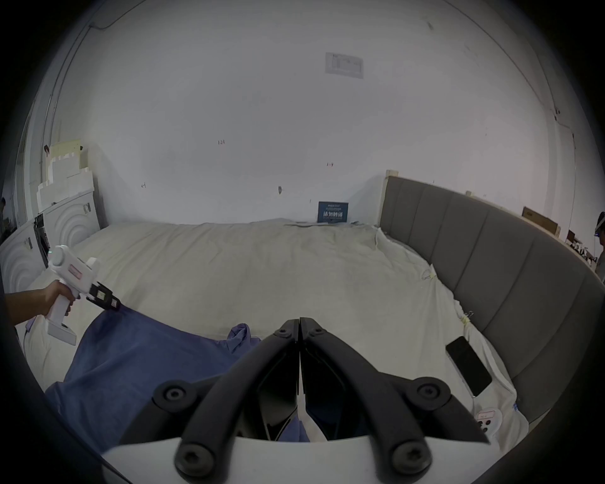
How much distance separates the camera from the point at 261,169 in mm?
913

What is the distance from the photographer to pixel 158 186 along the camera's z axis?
88.8cm

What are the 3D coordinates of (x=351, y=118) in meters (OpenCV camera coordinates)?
(0.266, -0.682, 0.814)

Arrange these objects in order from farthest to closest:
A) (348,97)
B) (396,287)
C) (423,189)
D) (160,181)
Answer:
(160,181), (348,97), (423,189), (396,287)

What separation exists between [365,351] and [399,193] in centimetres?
71.2

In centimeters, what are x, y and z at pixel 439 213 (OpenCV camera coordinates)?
(45.4, -9.6, 47.7)

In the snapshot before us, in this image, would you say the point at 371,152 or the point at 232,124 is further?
the point at 371,152

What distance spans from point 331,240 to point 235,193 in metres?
0.615

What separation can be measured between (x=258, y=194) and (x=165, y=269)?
640 mm

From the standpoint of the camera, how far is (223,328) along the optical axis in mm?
336

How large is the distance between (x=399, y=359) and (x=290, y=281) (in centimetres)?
34.1

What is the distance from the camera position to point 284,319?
0.373 m

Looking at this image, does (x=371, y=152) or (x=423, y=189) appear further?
(x=371, y=152)

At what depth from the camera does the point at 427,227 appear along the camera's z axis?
1.780ft

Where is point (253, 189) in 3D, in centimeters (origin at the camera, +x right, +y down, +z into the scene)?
(-27.9, -29.9, 95.7)

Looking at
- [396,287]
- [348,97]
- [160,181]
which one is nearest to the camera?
[396,287]

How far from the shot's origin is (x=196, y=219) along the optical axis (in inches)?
39.55

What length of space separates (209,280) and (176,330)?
0.192 metres

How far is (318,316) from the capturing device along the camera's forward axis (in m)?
0.380

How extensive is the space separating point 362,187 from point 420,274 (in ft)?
2.135

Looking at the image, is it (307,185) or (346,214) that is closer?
(307,185)

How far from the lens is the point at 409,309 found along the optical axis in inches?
14.66

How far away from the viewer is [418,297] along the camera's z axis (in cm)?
40.2
